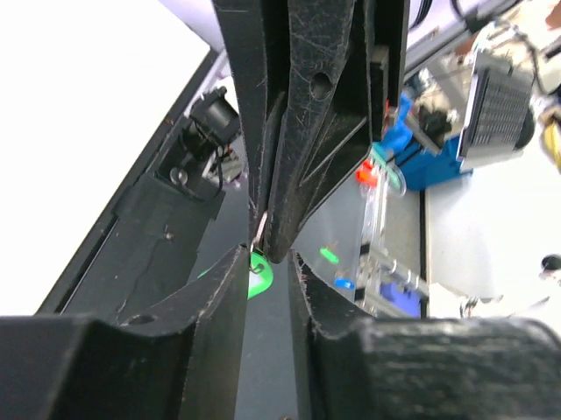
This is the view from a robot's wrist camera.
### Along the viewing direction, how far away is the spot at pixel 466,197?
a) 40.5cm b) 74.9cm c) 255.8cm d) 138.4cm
c) 255.8cm

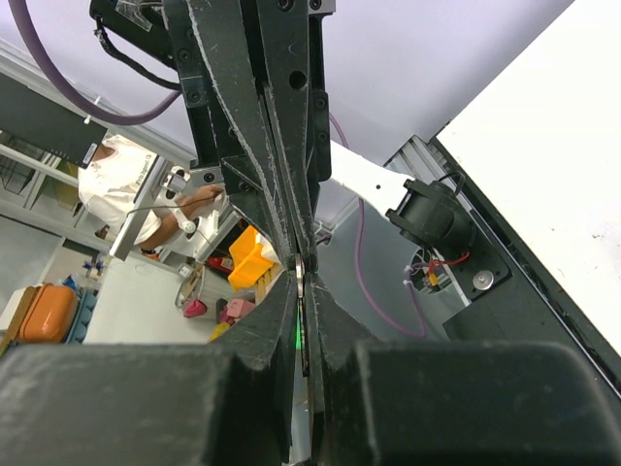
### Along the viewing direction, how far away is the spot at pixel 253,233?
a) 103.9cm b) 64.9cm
a) 103.9cm

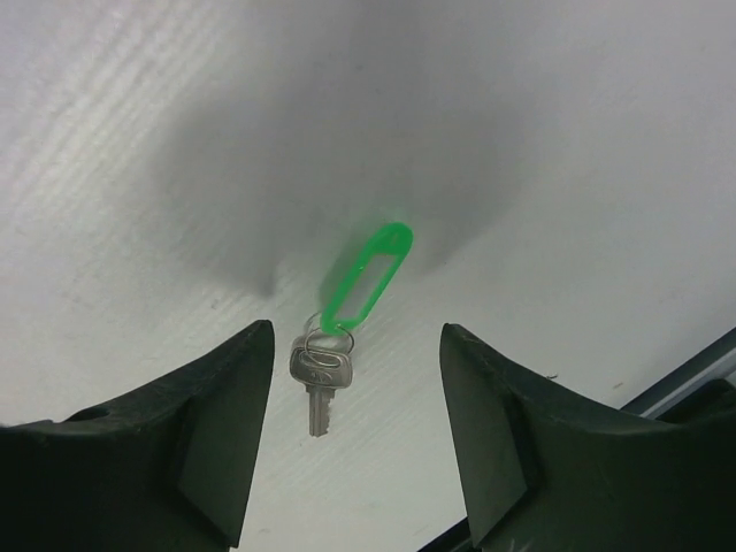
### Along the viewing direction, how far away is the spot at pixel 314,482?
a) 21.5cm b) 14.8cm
a) 21.5cm

